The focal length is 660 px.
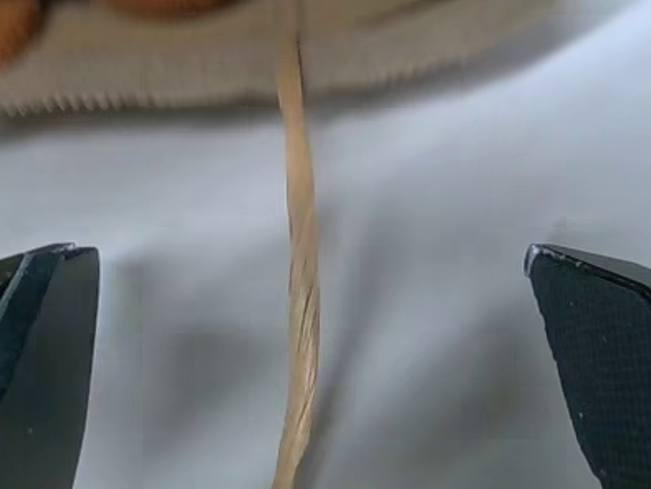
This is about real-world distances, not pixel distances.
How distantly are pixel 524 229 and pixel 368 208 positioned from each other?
0.095 ft

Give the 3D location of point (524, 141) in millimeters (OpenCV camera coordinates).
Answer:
(40, -21, 137)

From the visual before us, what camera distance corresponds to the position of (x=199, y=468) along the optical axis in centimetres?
10.3

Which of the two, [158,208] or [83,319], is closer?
[83,319]

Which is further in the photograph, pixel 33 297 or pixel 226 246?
pixel 226 246

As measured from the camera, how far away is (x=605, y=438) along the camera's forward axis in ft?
0.288

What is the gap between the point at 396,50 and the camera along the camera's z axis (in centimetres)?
13.5

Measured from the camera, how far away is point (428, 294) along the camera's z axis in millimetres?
120

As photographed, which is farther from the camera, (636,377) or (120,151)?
(120,151)

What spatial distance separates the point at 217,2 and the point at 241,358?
78mm

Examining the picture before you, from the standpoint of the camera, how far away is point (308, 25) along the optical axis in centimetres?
13.8

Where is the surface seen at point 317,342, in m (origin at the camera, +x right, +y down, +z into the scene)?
(-0.002, 0.017, 0.114)

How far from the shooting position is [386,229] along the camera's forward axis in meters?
0.125

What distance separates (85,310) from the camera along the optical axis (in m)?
0.088

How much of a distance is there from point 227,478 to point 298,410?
1.5cm

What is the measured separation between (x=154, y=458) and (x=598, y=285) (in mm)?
69

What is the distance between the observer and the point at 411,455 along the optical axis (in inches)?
4.19

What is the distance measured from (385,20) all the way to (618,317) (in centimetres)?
8.0

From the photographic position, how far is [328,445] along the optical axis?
0.107 meters

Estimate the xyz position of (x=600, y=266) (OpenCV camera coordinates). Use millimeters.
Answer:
(35, 3, 89)

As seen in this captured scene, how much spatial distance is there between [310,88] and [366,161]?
0.063 feet
